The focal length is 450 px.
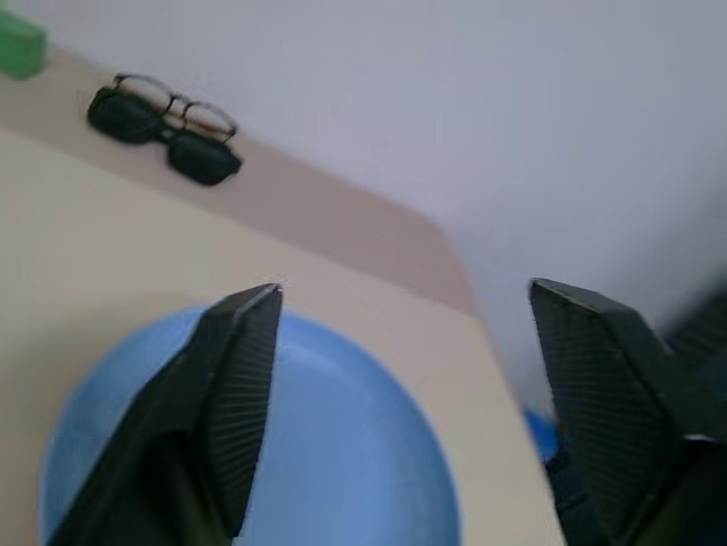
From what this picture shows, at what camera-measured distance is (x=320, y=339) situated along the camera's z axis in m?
0.300

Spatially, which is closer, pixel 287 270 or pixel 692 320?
pixel 287 270

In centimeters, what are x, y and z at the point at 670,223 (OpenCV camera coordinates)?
(55.1, -8.5, 78.9)

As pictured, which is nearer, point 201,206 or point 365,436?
point 365,436

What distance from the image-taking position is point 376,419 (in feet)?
0.916

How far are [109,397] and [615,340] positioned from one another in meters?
0.203

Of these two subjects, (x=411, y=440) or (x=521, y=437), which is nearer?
(x=411, y=440)

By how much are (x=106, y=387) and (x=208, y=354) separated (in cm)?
16.2

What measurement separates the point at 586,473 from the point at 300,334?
23.2 centimetres

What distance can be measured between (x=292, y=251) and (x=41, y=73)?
12.51 inches

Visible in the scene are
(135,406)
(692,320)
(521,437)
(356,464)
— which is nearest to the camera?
(135,406)

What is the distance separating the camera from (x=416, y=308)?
445 millimetres

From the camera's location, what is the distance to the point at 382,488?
0.813 feet

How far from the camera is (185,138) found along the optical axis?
1.435 ft

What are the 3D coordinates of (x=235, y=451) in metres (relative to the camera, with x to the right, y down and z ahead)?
(-0.019, 0.028, 0.070)

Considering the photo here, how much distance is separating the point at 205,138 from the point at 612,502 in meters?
0.458

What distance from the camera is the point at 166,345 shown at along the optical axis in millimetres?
233

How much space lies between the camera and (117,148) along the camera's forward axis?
1.375 feet

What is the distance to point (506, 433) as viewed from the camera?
13.70 inches

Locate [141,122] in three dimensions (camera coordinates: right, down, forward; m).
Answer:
(-0.209, -0.144, 0.430)

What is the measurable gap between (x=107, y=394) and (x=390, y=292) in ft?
0.944

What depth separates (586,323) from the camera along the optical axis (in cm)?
7.7

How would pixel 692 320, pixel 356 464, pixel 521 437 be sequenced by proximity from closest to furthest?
1. pixel 356 464
2. pixel 521 437
3. pixel 692 320
